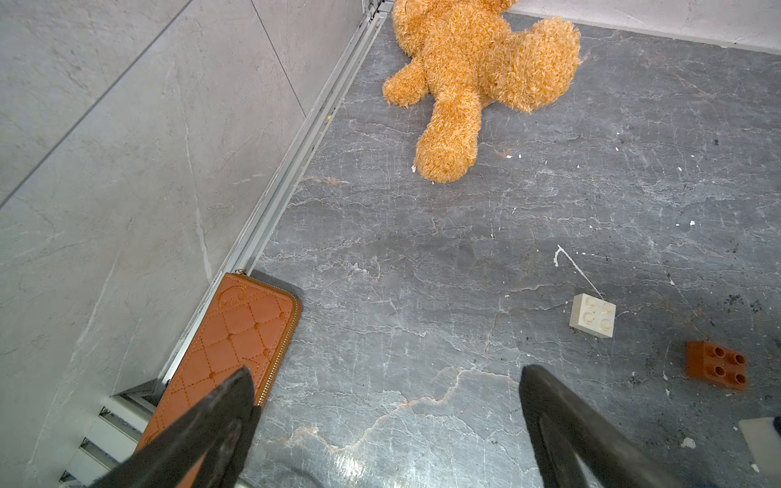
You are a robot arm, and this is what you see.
[request] Which half of the picture would contain the brown wallet, right or left, after a flip that keeps the top and bottom edges where they are?
[reply] right
[request] If every pixel's x is replaced by image width minus x, does the brown wallet then sit to the right or left of the white square brick near (592, 317)?
[reply] right
